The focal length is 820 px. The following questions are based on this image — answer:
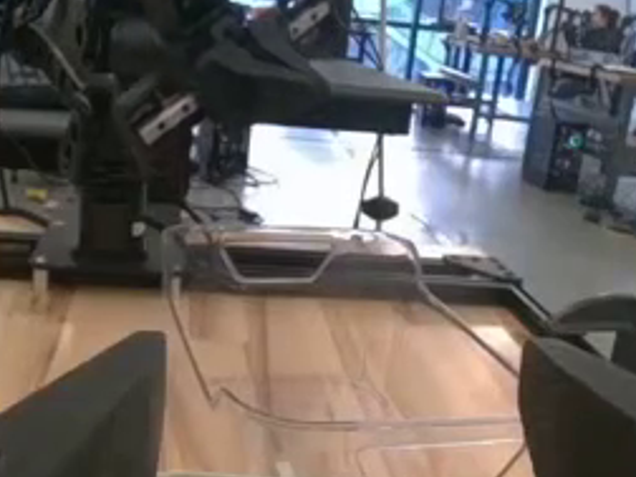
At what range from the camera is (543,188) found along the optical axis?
524.5 centimetres

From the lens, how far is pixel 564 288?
3480 millimetres

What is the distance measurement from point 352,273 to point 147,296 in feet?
0.628

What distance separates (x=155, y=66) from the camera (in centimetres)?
54.7

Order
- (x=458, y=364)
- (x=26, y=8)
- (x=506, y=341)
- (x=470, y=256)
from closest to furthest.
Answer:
(x=458, y=364)
(x=506, y=341)
(x=26, y=8)
(x=470, y=256)

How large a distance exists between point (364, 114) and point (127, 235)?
50.6 centimetres

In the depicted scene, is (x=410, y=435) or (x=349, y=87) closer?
(x=410, y=435)

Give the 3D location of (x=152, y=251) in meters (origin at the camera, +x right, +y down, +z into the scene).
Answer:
(-0.148, 0.011, 0.725)

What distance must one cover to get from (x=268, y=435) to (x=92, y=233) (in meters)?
0.284

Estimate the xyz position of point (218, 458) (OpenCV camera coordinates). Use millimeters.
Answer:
(-57, 125, 466)

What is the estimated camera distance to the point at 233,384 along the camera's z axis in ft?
1.811

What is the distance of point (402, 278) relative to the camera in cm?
76.9

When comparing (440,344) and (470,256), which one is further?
(470,256)

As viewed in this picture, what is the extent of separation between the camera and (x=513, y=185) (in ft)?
17.135

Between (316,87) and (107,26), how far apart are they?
0.206 metres

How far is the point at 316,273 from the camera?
0.755 metres

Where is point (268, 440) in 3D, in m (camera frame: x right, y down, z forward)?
(-0.030, 0.120, 0.490)

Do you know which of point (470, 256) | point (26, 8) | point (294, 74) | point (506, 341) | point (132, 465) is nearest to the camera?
point (132, 465)

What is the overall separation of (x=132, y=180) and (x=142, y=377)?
61.7cm

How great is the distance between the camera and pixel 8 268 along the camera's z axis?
2.240 feet

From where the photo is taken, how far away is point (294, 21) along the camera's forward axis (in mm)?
570

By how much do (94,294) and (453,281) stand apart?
325 millimetres

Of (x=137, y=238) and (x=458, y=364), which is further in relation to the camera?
(x=137, y=238)
